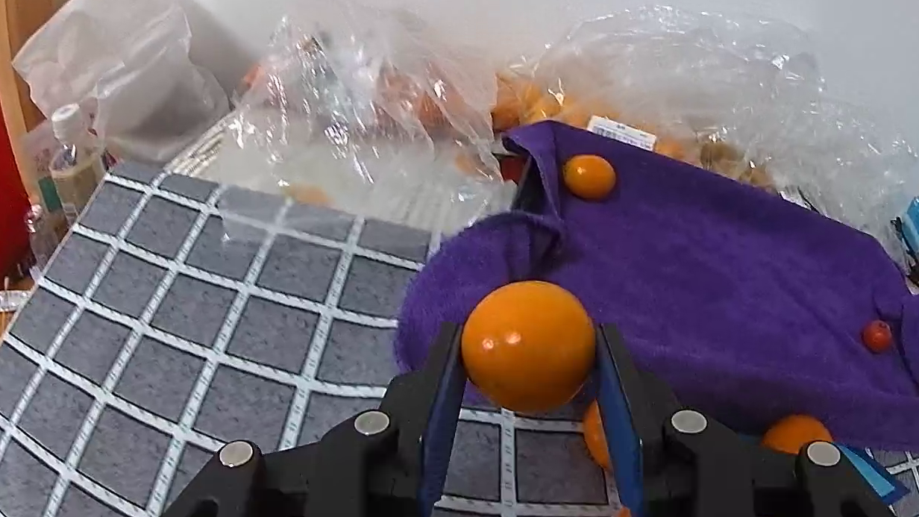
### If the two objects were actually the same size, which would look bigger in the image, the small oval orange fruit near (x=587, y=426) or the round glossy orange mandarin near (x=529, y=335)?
the round glossy orange mandarin

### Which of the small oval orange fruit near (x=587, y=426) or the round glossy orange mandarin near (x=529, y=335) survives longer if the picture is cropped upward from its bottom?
the round glossy orange mandarin

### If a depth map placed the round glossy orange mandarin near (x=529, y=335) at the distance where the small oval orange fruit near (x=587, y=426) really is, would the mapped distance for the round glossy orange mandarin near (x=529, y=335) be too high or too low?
too high

